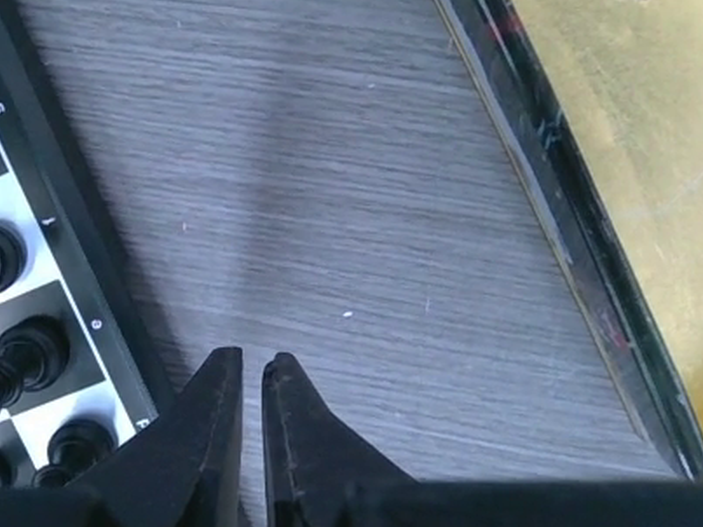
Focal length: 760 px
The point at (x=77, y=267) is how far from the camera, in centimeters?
About 19.9 cm.
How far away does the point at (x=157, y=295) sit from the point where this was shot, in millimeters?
About 218 mm.
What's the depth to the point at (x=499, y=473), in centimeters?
About 23.0 cm.
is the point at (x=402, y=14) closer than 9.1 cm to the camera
Nope.
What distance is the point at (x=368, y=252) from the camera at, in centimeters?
About 21.7 cm.
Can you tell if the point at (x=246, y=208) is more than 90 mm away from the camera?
Yep.
